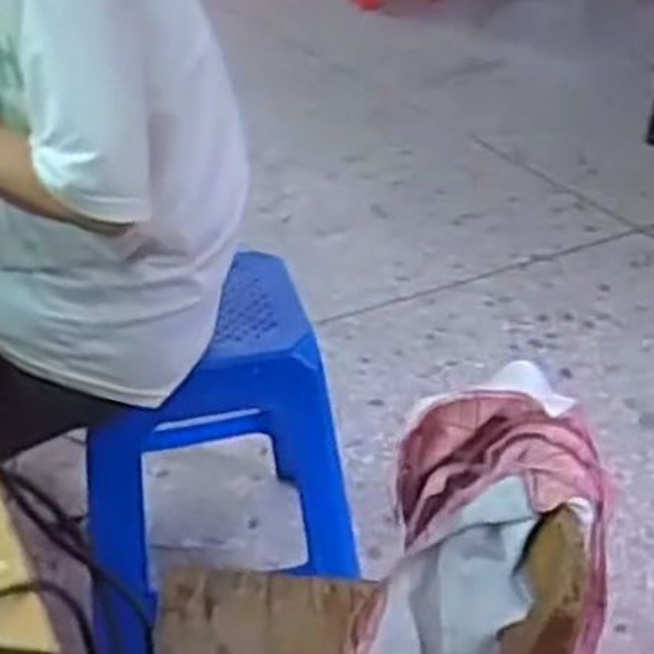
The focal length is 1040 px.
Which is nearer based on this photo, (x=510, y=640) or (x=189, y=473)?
(x=510, y=640)

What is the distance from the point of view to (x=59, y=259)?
1.04m

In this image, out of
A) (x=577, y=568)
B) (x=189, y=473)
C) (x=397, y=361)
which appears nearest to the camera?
(x=577, y=568)

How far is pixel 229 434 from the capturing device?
1.62m

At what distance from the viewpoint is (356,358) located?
1960 millimetres

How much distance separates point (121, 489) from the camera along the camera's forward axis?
1.44 meters

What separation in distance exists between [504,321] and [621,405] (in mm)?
303

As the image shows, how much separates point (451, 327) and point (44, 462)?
2.646ft

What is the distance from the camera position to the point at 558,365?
6.202ft

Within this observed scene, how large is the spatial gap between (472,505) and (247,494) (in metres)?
0.79

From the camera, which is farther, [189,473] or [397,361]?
[397,361]

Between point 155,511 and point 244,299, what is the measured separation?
45.2 cm

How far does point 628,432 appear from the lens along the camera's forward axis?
68.37 inches

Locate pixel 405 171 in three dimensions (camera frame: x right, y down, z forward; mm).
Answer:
(191, -385, 2581)

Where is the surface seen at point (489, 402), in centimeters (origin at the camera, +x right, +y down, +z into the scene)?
(13.4, 6.2, 88.3)

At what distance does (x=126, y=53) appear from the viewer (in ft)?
3.02

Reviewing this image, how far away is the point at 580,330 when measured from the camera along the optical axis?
1985mm

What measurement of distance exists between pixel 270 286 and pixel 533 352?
0.78 m

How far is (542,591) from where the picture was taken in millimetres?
829

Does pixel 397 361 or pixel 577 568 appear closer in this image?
pixel 577 568

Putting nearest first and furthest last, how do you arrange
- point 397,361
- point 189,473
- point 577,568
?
point 577,568, point 189,473, point 397,361

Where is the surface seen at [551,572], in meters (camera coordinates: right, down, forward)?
(0.167, 0.184, 0.807)

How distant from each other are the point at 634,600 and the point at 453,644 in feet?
2.03
